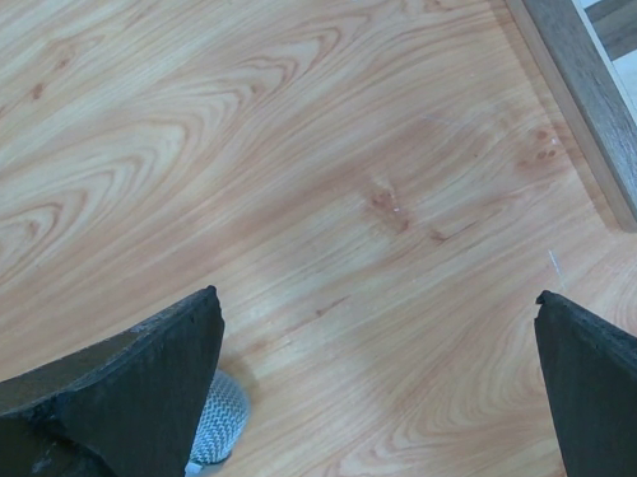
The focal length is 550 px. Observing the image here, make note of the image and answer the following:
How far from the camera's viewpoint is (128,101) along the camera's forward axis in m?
0.324

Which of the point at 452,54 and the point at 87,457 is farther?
the point at 452,54

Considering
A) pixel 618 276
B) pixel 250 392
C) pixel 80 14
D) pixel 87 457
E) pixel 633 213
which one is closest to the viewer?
pixel 87 457

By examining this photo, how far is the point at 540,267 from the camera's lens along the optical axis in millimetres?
284

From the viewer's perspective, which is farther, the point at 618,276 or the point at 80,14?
the point at 80,14

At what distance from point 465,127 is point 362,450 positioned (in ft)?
0.605

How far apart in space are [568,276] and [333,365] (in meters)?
0.136

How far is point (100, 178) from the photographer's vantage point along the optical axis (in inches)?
12.81

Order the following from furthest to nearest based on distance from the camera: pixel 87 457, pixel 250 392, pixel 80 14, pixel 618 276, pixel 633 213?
1. pixel 80 14
2. pixel 250 392
3. pixel 618 276
4. pixel 633 213
5. pixel 87 457

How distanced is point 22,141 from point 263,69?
5.68 inches

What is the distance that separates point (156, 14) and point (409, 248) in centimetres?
19.4

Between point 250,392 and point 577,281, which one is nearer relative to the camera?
point 577,281

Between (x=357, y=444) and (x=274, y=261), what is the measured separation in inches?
4.31

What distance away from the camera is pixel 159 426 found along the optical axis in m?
0.112

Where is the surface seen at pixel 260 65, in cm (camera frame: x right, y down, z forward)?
(-3.1, -9.6, 31.1)

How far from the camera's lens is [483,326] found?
0.946 ft

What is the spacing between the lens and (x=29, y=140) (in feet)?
1.092

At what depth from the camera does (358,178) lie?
30.1 centimetres

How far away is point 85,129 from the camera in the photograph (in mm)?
327

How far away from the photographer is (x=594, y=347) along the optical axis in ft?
0.340

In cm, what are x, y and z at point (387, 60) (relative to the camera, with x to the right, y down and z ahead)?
(3.8, -9.8, 30.0)

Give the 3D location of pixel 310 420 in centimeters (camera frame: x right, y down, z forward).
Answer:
(-0.4, 9.9, 30.3)

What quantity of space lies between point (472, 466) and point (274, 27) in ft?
0.865
